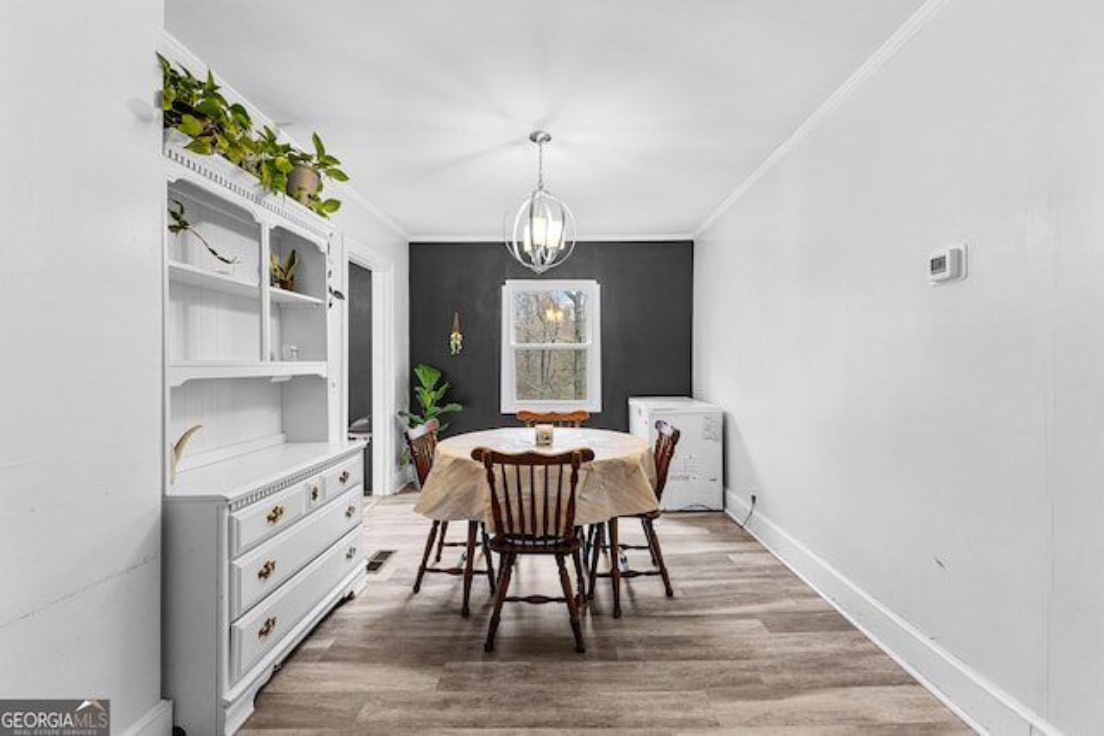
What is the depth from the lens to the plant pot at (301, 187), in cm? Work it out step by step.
Edges: (313, 167), (294, 200)
Actual span across the view ≈ 18.4 cm
Span in the image = sqrt((313 - 294)^2 + (200 - 167)^2) = 38 px
Focal length ≈ 590 px
Depth = focal length * actual span / span in the image = 590 * 18.4 / 38 = 285.7 cm
